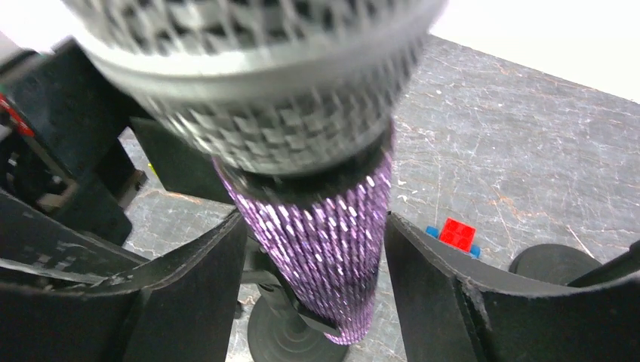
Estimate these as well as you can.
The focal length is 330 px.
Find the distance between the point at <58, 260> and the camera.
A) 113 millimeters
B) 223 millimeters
A)
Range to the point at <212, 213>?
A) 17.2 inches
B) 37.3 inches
A)
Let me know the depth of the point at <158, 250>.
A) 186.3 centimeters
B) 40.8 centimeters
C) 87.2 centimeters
B)
